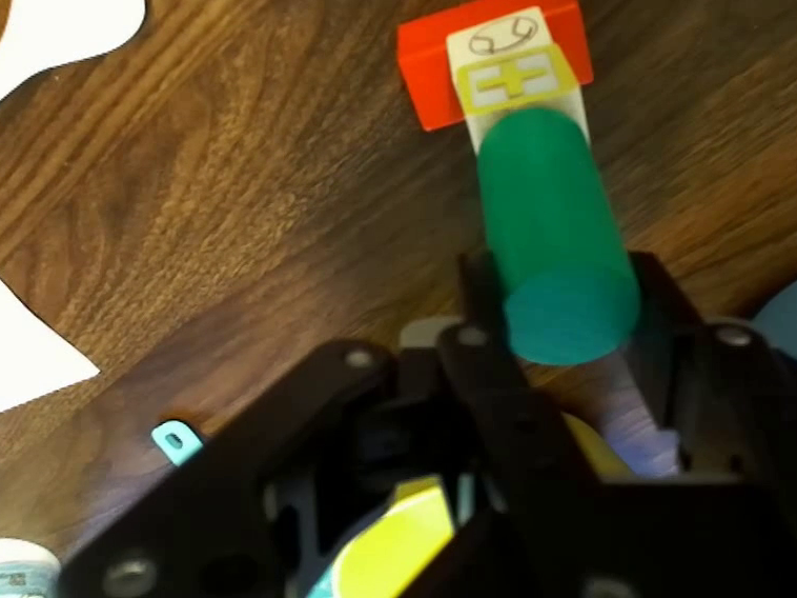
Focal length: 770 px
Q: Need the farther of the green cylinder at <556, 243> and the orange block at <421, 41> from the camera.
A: The orange block
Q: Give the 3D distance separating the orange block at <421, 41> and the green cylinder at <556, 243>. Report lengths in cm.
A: Approximately 12.1 centimeters
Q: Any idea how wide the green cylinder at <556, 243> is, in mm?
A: Approximately 27 millimeters
